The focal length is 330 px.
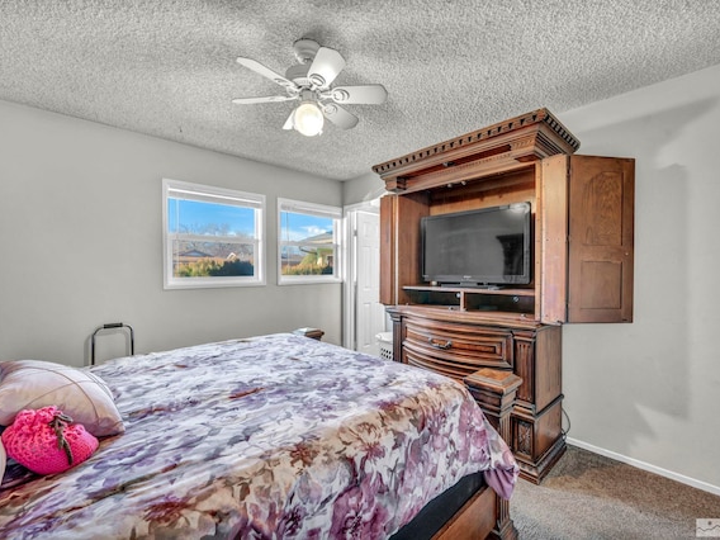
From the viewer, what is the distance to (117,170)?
2.92 metres

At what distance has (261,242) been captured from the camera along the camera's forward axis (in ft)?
12.6

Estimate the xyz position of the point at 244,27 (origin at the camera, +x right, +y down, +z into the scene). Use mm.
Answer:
(-591, -1245, 1718)

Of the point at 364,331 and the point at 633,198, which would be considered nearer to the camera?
the point at 633,198

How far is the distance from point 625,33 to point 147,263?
149 inches

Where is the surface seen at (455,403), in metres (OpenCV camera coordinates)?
(0.41, 0.57, 1.40)

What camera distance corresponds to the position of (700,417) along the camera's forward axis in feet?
6.55

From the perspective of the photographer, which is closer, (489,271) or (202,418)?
(202,418)

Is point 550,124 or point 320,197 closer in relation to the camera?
point 550,124

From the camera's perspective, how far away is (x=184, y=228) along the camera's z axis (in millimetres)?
3388

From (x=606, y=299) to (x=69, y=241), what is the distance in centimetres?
396

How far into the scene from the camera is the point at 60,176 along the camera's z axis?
2663 mm

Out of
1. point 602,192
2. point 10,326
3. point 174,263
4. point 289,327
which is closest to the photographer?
point 602,192

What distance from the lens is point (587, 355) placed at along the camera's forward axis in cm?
244

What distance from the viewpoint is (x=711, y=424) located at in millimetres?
1957

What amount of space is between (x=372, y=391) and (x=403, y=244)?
190cm

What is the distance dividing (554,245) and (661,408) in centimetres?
131

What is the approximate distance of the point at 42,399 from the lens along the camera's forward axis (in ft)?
3.33

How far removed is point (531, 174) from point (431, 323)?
4.70ft

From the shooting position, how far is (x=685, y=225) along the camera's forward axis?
206 centimetres

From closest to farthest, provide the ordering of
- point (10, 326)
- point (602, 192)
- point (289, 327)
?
point (602, 192) < point (10, 326) < point (289, 327)

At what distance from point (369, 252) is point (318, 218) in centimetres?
87

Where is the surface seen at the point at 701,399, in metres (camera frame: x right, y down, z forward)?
(2.10, 0.80, 1.99)
